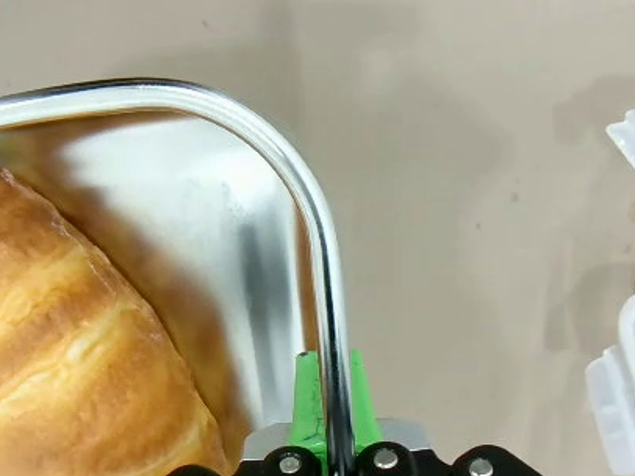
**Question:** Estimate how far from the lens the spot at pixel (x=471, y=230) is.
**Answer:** approximately 316 millimetres

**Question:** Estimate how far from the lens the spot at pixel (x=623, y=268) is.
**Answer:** approximately 318 millimetres

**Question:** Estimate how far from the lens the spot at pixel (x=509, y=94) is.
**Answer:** approximately 294 millimetres

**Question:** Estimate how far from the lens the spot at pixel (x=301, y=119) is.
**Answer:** approximately 302 millimetres

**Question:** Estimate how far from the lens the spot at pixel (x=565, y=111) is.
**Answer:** approximately 295 millimetres

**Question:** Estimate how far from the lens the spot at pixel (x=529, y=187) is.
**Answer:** approximately 308 millimetres

